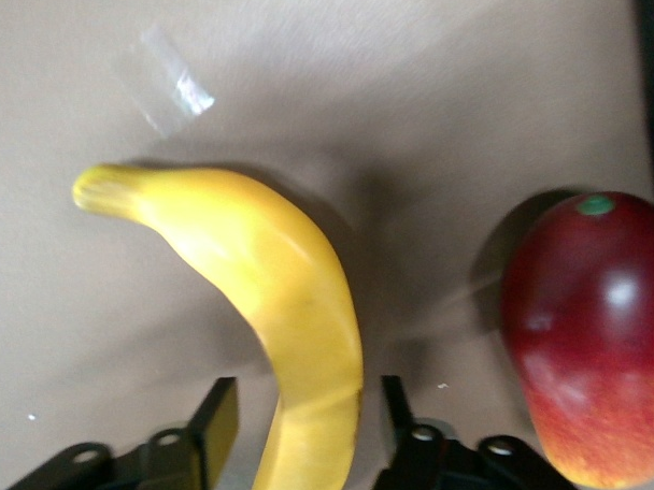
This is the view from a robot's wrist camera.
**Depth reading at the banana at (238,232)?
A) 13cm
B) 6cm
C) 3cm**
A

**Depth reading at the apple?
A) 7cm
B) 33cm
C) 20cm
D) 12cm**
D

**Tell me the sideways offset of the banana relative to the end effector. Use centimetres. Roughly is fine.**
Left by 2cm.

**Which way, and how far, should the hand shift sideways to be centered on the apple?
A) right by 8cm
B) left by 8cm**
A

